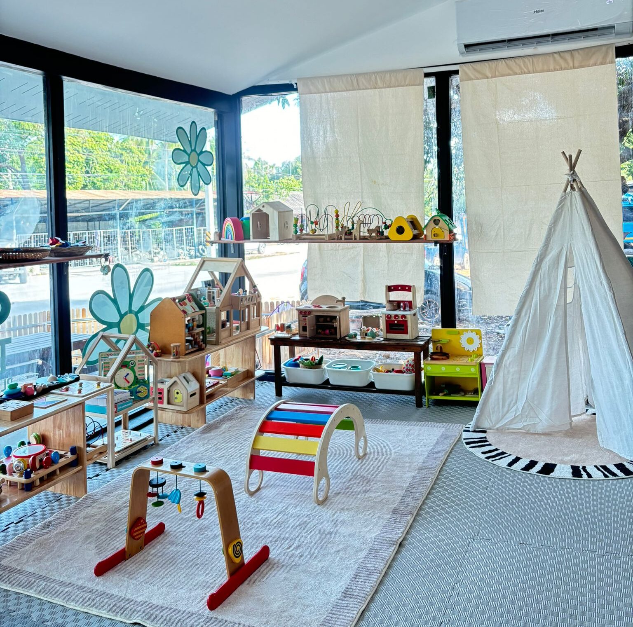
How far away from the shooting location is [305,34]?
166 inches

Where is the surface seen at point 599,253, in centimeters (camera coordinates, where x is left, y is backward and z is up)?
(-152, -367, 32)

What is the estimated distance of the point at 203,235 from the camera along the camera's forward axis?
5.11 meters

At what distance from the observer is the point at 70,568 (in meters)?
2.63

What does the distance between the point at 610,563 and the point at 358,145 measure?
127 inches

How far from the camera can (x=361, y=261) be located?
4.94 metres

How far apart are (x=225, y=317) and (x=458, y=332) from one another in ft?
5.39

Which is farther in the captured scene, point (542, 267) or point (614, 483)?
point (542, 267)

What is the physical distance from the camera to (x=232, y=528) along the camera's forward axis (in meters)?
2.53

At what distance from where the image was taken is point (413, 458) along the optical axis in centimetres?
365

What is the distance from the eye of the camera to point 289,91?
5.07m

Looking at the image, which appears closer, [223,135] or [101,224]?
[101,224]

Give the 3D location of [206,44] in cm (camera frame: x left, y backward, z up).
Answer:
(66, -410, 161)

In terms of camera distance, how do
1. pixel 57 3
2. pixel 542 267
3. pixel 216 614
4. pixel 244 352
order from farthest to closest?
pixel 244 352, pixel 542 267, pixel 57 3, pixel 216 614

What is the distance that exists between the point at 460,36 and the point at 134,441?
115 inches

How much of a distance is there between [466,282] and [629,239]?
108 centimetres

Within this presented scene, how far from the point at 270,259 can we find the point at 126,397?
76.8 inches

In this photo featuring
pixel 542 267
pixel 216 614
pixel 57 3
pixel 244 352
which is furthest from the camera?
pixel 244 352

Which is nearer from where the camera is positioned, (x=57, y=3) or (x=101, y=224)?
(x=57, y=3)

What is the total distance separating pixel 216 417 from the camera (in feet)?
14.6

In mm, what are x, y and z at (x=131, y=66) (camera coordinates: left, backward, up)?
(1110, -4113, 1481)

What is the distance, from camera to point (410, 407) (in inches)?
181

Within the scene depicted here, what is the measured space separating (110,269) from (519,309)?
2441 millimetres
